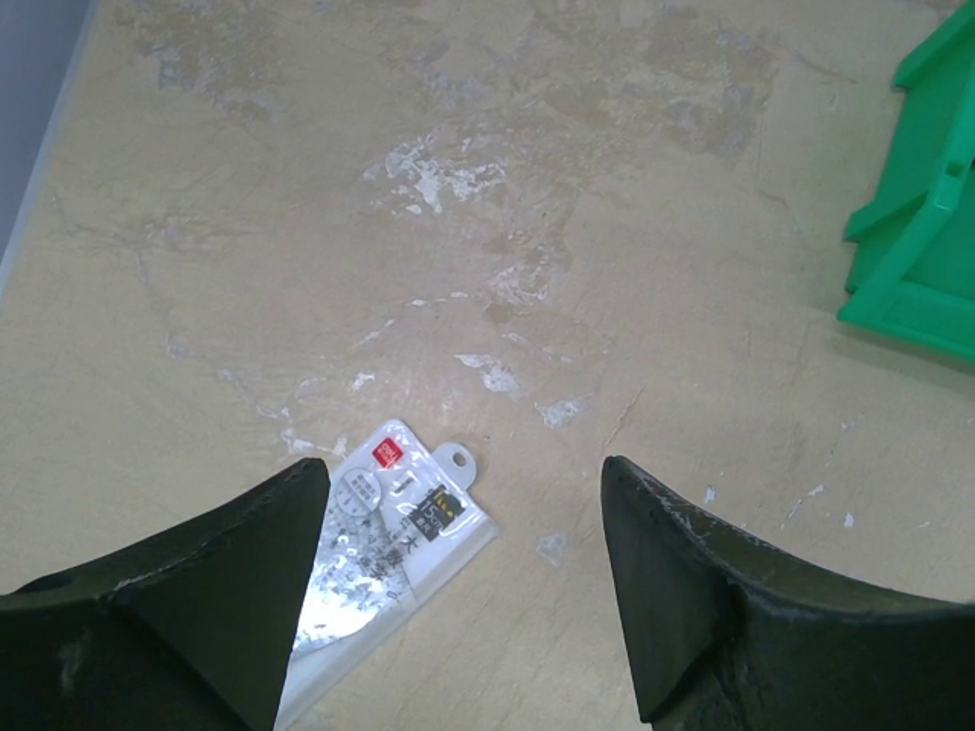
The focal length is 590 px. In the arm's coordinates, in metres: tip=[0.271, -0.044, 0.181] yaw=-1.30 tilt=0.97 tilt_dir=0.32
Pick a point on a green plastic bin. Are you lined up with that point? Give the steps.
Green plastic bin: at (916, 312)
Going straight down, the gripper lands at: (495, 461)
Error right in the picture ~ 0.194 m
Error up in the picture ~ 0.068 m
Picture right, in the arm's axes = (cos(yaw), sin(yaw)) = (cos(-1.30), sin(-1.30)) = (0.267, -0.964)
Picture up, in the arm's axes = (-sin(yaw), cos(yaw)) = (0.964, 0.267)
Move = error right * picture right + error up * picture up = 0.194 * (0.267, -0.964) + 0.068 * (0.964, 0.267) = (0.117, -0.169) m
Goal = tip + move = (0.271, -0.044) + (0.117, -0.169) = (0.388, -0.213) m
Distance to move = sqrt(0.117**2 + (-0.169)**2) = 0.206 m
Lined up (within 0.02 m)? 0.206 >= 0.02, so no
